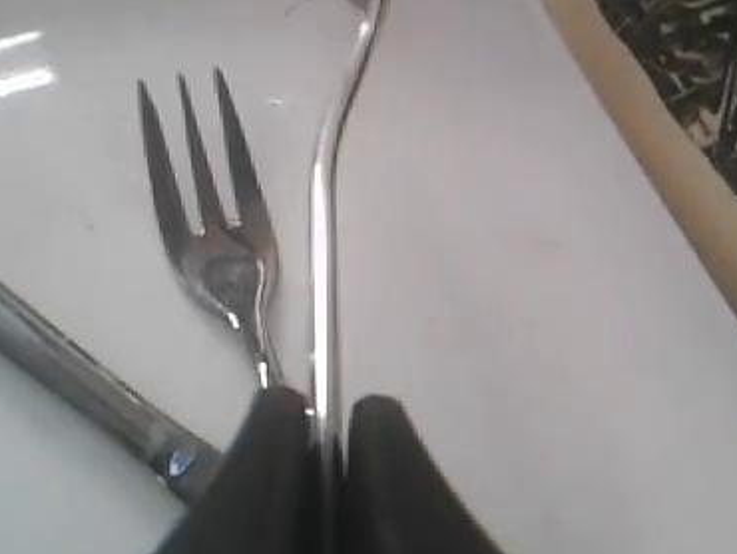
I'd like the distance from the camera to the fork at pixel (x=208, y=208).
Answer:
About 0.204 m from the camera.
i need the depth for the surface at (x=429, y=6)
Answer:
I'd estimate 0.238 m.
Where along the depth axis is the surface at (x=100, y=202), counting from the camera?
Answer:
Around 0.200 m.
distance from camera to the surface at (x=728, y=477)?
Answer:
Roughly 0.217 m from the viewpoint.
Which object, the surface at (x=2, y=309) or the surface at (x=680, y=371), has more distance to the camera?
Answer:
The farther one is the surface at (x=680, y=371).
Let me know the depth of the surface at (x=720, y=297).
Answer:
0.230 m from the camera.
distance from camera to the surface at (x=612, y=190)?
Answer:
Around 0.231 m.
